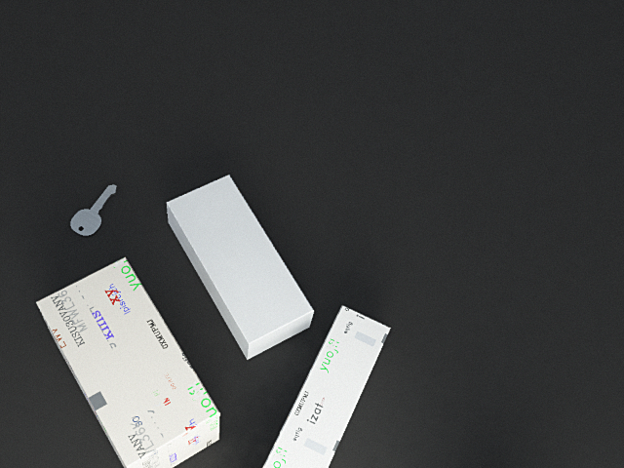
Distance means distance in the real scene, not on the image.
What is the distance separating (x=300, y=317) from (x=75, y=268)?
0.581 ft

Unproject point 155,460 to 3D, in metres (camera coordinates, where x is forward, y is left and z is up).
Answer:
(0.534, 0.099, -0.143)

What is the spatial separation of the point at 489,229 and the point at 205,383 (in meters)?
0.262

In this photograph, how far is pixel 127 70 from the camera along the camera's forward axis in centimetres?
72.7

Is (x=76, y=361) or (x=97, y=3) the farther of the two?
(x=97, y=3)

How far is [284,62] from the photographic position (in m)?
0.748

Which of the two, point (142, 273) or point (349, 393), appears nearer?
point (349, 393)

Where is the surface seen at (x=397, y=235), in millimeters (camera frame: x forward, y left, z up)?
(681, -69, -1)

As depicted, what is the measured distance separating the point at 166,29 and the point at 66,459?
380 mm

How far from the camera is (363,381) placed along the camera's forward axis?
0.577m

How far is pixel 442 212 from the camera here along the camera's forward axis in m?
0.695

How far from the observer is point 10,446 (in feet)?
1.885

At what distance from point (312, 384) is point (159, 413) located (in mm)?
107

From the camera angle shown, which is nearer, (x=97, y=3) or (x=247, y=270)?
(x=247, y=270)

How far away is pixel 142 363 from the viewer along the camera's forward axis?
53.8 cm

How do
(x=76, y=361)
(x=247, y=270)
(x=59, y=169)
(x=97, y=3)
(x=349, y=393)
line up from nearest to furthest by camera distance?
(x=76, y=361) < (x=349, y=393) < (x=247, y=270) < (x=59, y=169) < (x=97, y=3)

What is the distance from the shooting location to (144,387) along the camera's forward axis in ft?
1.742

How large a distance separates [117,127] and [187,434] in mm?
287

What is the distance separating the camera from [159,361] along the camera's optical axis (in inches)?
21.25

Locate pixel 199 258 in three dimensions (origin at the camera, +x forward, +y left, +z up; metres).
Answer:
(0.616, 0.082, -0.018)

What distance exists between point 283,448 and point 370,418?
0.085m

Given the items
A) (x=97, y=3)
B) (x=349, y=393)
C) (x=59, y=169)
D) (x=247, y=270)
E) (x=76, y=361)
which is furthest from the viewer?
(x=97, y=3)

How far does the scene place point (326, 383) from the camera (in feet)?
1.881
